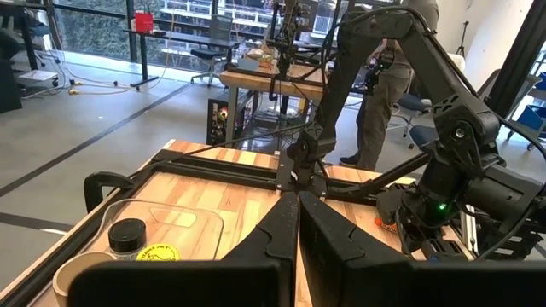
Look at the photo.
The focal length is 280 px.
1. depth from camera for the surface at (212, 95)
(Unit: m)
4.31
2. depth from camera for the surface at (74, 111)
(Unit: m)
3.07
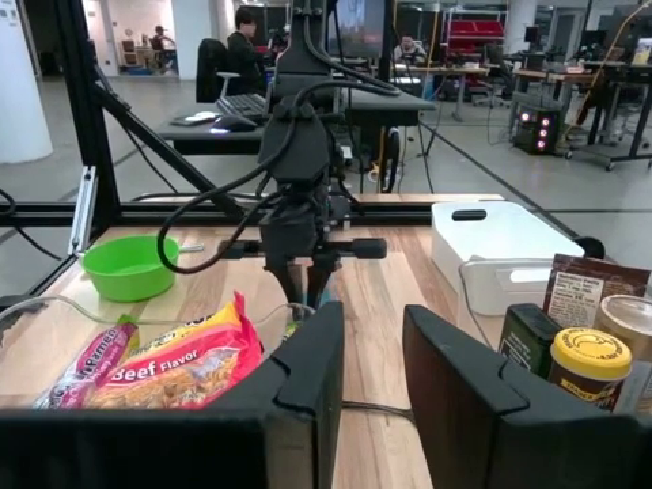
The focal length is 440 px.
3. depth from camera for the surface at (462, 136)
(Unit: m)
5.29
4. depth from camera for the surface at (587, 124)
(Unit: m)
4.94
